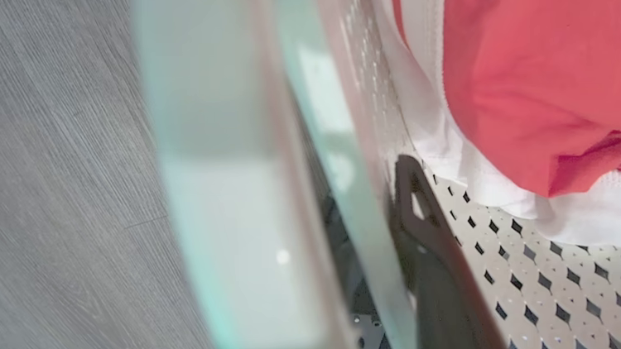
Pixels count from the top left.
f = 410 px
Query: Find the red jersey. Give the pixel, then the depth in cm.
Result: column 609, row 39, 11.1 cm
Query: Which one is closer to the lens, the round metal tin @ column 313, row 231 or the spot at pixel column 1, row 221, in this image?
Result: This image doesn't seem to have a round metal tin in it.
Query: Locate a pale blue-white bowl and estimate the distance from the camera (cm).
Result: The camera can't see the pale blue-white bowl from here.
